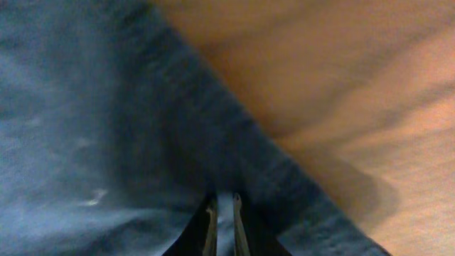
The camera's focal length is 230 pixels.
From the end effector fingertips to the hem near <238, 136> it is 3 centimetres.
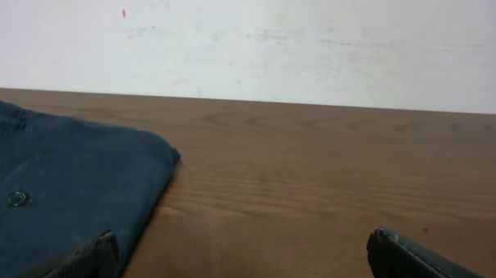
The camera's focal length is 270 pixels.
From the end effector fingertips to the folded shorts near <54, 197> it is 25 centimetres.
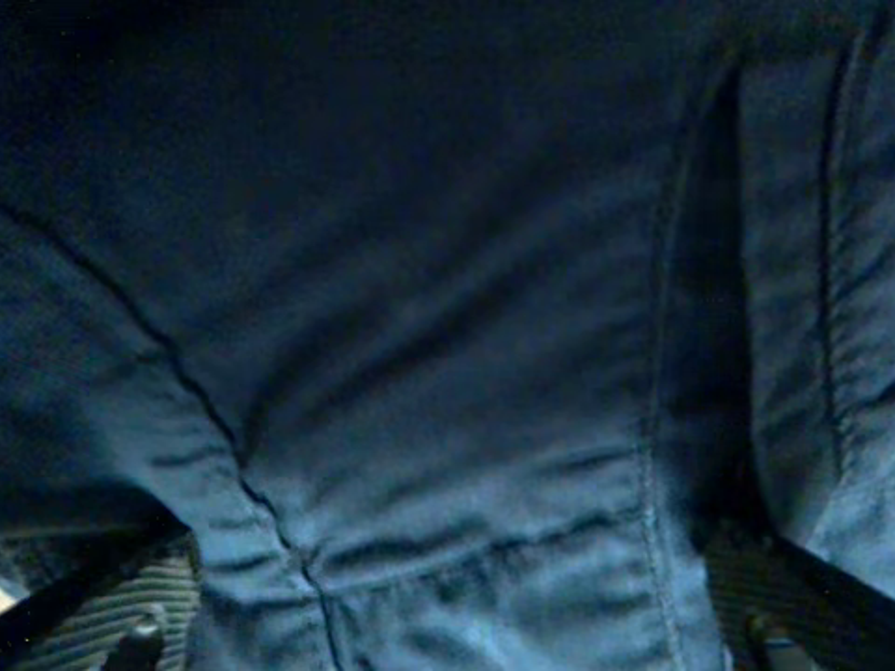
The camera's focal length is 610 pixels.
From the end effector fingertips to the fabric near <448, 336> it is 4 centimetres.
